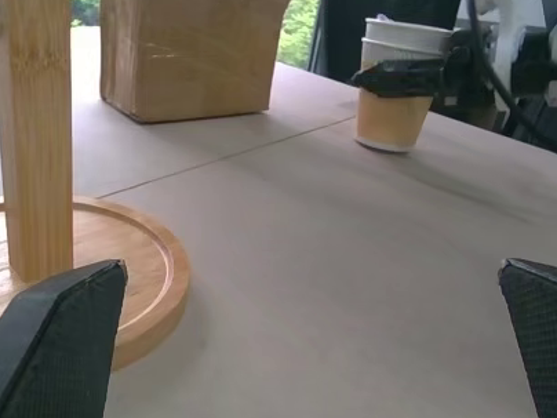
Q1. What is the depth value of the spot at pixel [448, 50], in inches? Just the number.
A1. 16.1

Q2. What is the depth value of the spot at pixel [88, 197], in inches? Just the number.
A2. 11.4

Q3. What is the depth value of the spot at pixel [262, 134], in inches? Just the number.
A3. 19.3

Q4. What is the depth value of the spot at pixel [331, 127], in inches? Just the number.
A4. 21.4

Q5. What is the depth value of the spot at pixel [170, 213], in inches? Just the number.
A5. 12.3

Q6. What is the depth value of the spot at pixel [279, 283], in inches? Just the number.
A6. 10.3

